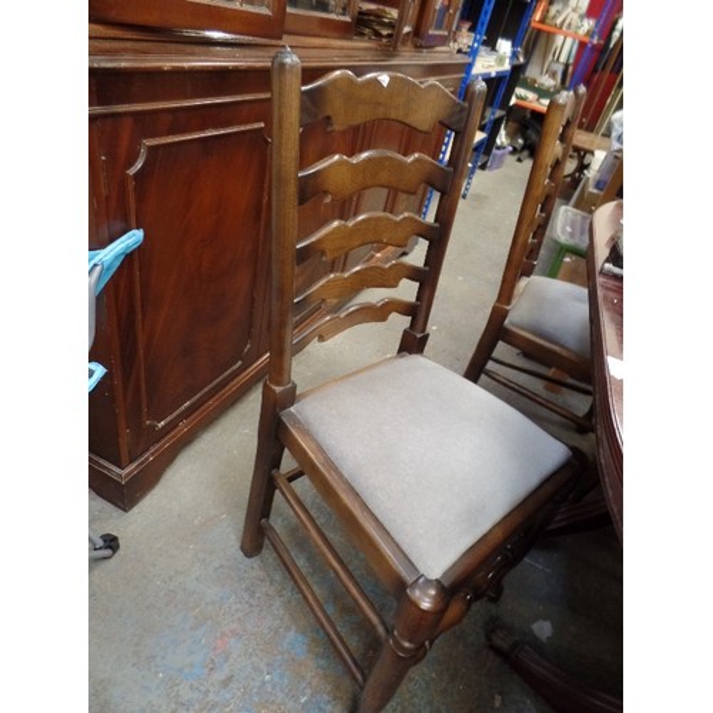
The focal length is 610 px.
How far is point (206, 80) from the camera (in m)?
1.11
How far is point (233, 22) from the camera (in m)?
1.18
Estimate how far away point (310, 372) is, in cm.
209.4
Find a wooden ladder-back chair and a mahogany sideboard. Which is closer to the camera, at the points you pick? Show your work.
Wooden ladder-back chair: pixel (538, 295), depth ≈ 181.2 cm
Mahogany sideboard: pixel (191, 230), depth ≈ 127.9 cm
Compare the depths: 127.9 < 181.2
Closer: mahogany sideboard
